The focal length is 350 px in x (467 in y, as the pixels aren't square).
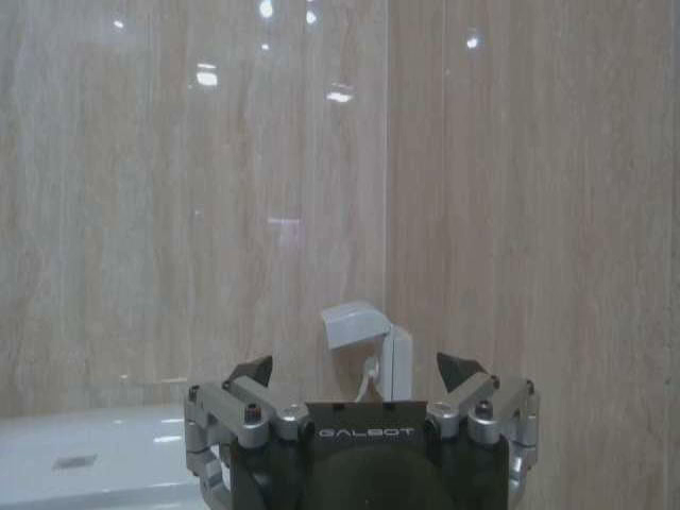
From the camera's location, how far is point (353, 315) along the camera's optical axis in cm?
55.6

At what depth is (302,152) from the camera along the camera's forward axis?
62.2 centimetres

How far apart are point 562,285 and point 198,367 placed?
51.8cm

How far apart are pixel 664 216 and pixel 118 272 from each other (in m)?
0.643

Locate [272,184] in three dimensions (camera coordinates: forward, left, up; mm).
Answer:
(607, 126, 105)

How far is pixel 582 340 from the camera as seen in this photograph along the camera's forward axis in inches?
9.22

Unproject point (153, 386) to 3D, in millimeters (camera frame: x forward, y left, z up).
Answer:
(545, 304, -145)

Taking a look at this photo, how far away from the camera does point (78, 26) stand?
0.555 m

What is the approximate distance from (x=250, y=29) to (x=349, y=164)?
0.254 metres

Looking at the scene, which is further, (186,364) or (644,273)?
(186,364)

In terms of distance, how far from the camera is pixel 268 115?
0.613 m

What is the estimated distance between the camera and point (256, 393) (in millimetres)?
127

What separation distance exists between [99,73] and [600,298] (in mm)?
705

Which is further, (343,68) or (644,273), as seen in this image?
(343,68)

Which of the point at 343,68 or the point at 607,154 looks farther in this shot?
the point at 343,68

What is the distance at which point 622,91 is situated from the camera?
210mm

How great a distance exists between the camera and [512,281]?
1.002 feet

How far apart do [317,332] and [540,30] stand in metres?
0.451

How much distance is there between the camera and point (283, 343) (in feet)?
1.940

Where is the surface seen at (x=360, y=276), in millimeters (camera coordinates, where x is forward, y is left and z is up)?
(627, -30, -17)
